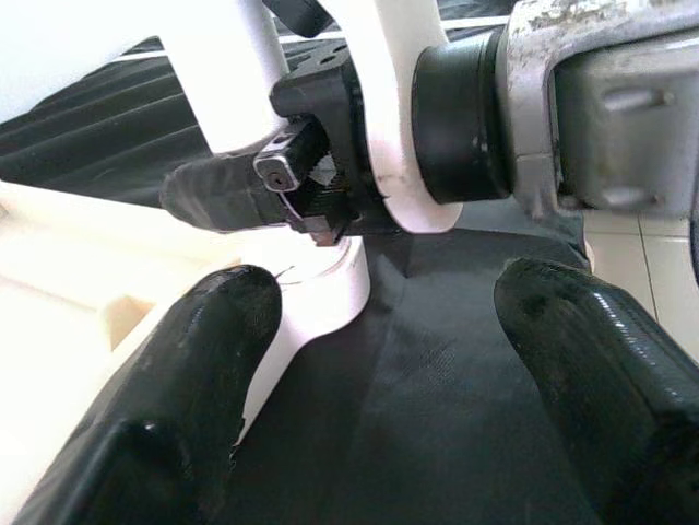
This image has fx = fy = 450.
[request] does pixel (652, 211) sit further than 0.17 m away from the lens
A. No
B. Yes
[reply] A.
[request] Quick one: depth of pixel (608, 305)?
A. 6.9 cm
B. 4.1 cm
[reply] A.
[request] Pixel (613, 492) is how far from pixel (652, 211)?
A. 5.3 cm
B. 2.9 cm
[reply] A.
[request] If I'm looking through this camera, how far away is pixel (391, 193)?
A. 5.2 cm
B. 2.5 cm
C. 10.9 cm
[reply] C.
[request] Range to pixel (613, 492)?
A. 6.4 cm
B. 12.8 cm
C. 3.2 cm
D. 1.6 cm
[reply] A.
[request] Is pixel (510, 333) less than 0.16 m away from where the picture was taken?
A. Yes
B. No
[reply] A.
